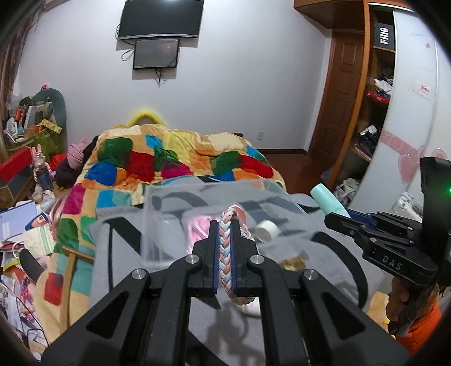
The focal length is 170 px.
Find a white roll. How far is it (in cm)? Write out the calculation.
Position in the image: (268, 230)
Opposite edges: (258, 223), (274, 239)
Apparent size = √((274 − 258)² + (239 − 223)²) = 23 px
Actual size ≈ 4.0 cm
Distance = focal length × actual size / apparent size = 170 × 4.0 / 23 = 29.6 cm
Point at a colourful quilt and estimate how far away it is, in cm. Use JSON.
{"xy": [169, 158], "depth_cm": 78.3}
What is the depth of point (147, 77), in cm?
125.9
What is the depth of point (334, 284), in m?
0.22
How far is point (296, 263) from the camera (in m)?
0.25
